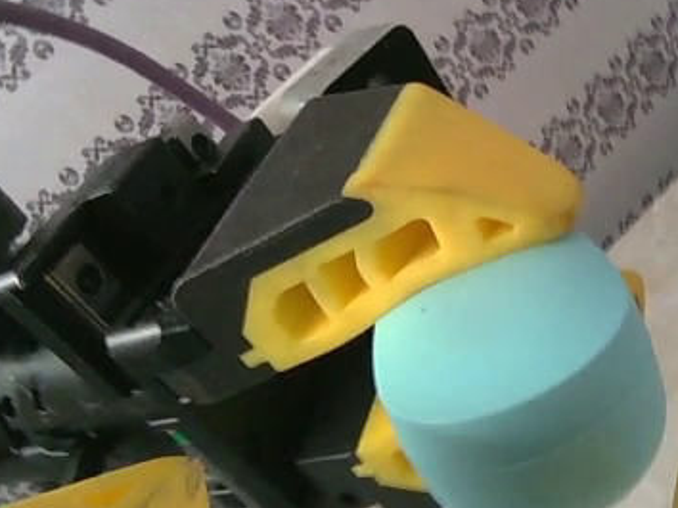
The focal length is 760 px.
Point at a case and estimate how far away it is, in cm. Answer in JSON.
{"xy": [523, 384], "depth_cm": 10.1}
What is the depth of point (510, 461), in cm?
10.1
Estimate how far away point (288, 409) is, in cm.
16.8
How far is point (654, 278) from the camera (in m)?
0.623
